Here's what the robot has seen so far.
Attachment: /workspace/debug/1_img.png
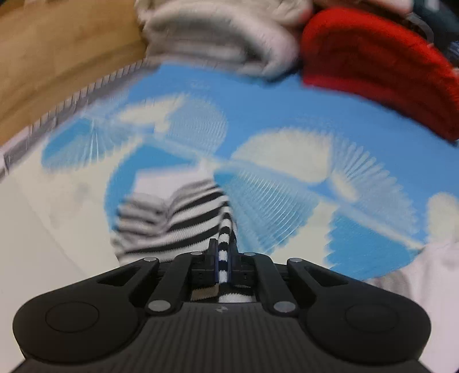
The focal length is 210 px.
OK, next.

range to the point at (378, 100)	43.9 centimetres
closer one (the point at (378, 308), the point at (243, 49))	the point at (378, 308)
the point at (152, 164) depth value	30.3 centimetres
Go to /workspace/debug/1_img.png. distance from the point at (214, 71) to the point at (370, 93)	46.3 centimetres
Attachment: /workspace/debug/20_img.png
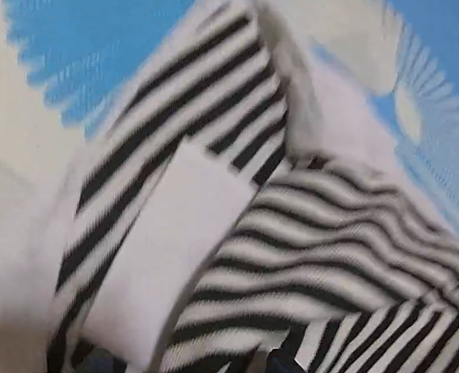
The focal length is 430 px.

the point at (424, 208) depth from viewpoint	26.9 centimetres
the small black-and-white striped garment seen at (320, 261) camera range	20.0 centimetres
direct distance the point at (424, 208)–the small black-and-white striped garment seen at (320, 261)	11.4 centimetres
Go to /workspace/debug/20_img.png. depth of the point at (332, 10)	29.5 centimetres
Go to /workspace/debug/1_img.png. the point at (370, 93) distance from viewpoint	44.0 centimetres
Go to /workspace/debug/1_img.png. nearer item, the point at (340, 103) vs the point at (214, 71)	the point at (340, 103)
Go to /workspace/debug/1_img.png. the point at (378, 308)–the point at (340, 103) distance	53.4 centimetres
